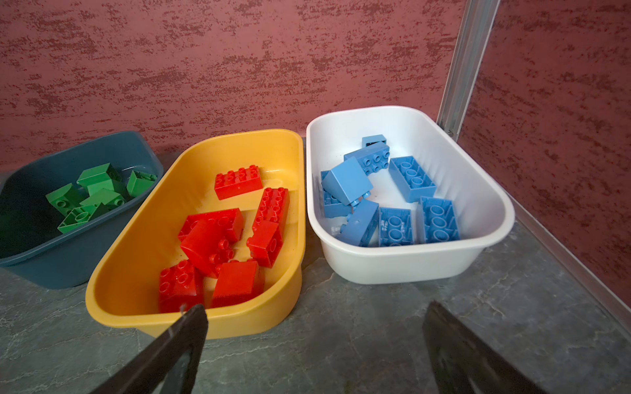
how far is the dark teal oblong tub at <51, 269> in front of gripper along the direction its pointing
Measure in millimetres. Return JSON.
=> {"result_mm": 96}
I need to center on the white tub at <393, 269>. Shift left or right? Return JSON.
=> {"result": "right"}
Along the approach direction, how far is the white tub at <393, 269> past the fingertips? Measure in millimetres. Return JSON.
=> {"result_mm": 67}
